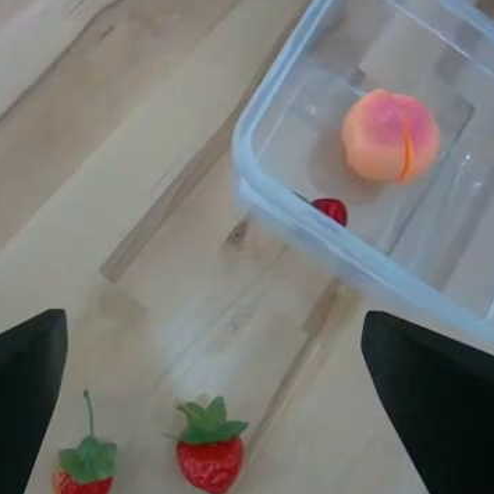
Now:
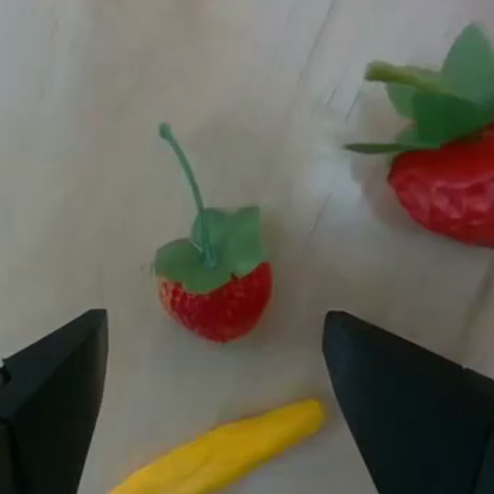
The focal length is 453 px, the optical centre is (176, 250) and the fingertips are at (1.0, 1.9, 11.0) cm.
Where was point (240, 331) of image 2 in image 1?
out of view
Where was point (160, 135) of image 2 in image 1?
[83, 392]
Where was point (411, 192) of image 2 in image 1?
[182, 460]
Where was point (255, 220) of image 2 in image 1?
[112, 451]
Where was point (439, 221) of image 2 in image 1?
[189, 476]
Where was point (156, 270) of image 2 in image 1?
[59, 463]
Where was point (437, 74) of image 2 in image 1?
[203, 412]
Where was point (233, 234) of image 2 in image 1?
[99, 455]
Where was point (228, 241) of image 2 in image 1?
[97, 458]
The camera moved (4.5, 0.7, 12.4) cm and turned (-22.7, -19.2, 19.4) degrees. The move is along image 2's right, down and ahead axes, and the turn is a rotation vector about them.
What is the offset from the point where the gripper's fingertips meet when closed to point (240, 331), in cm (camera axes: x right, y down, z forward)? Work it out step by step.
Match in image 1: out of view, so can't triangulate
Depth ≈ 10.5 cm
Right of the camera = (x − centre x) × depth / focal length = (240 − 176) × 10.5 / 453 = 1.5 cm
Down from the camera = (y − centre y) × depth / focal length = (331 − 250) × 10.5 / 453 = 1.9 cm
From the fingertips = (right, down, depth) − fingertips = (1.5, 1.9, 10.5) − (1.0, 1.9, 11.0) = (0.5, 0.0, -0.5) cm
Between the fingers? yes
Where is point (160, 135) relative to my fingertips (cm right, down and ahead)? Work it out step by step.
Match in image 1: (83, 392)
Lens distortion: small
Corrected for the turn = (83, 392) rotated by (22.7, 19.2, -19.4) degrees = (257, 206)
Disparity in x = 257 − 160 = 97 px
Pixels from centre = 257 − 176 = 81 px
Depth = (focal length × move right − pixels from centre × move ahead) / disparity = (453 × 4.5 − 81 × 12.4) / 97 = (2038.5 − 1004.4) / 97 = 1034.1 / 97 = 10.7 cm
Right of the camera = (x − centre x) × depth / focal length = (160 − 176) × 10.7 / 453 = -0.4 cm
Down from the camera = (y − centre y) × depth / focal length = (135 − 250) × 10.7 / 453 = -2.7 cm
From the fingertips = (right, down, depth) − fingertips = (-0.4, -2.7, 10.7) − (1.0, 1.9, 11.0) = (-1.4, -4.6, -0.3) cm
Between the fingers? no
